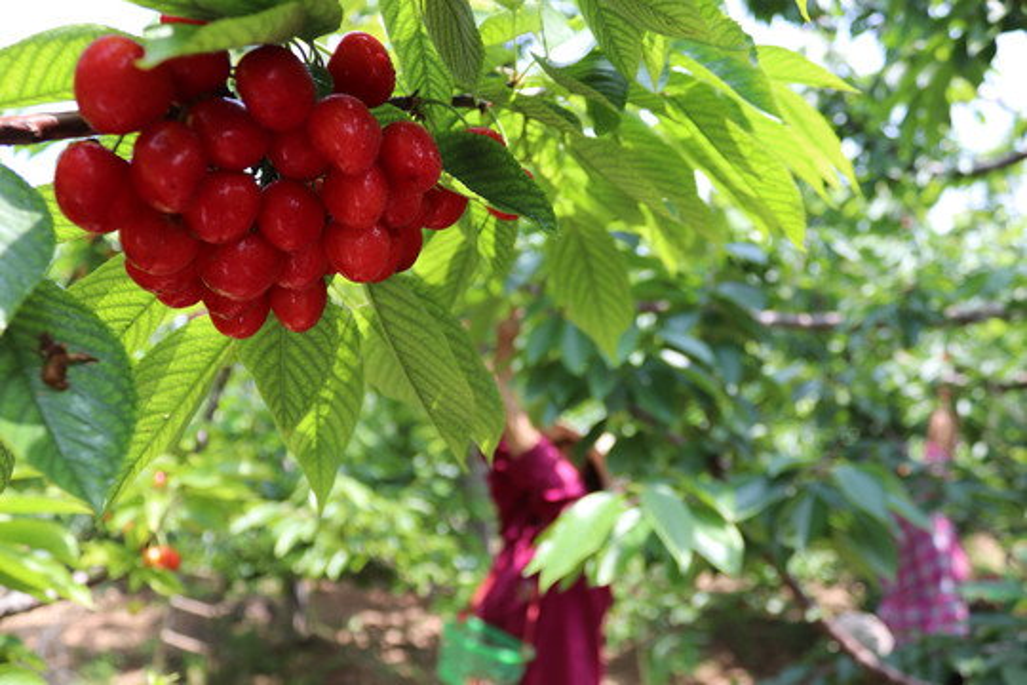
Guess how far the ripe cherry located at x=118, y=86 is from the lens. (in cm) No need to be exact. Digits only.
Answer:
22
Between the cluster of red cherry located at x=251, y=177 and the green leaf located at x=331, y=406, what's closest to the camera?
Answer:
cluster of red cherry
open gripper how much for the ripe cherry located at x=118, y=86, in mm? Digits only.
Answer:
23
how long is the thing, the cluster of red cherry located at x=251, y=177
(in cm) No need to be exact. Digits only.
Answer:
11
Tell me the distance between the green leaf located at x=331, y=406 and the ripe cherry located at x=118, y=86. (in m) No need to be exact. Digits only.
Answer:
0.12
